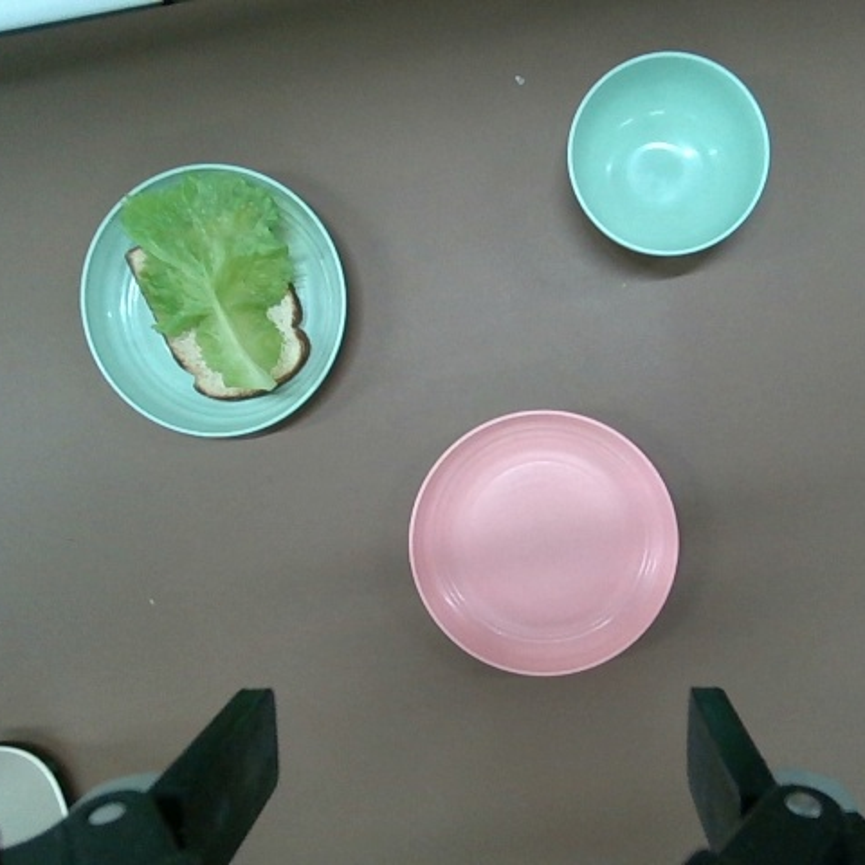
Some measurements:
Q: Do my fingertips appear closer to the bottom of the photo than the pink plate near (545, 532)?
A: Yes.
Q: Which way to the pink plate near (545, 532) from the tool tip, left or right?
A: It's right for the pink plate near (545, 532).
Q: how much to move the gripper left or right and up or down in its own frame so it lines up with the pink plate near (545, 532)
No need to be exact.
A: Shift 0.02 m to the right and 0.04 m down.
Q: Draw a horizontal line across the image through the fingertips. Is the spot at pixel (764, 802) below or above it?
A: The spot at pixel (764, 802) appears below the fingertips in the image.
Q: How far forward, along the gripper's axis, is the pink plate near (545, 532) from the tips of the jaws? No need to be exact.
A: 0.37 m from the fingertips.
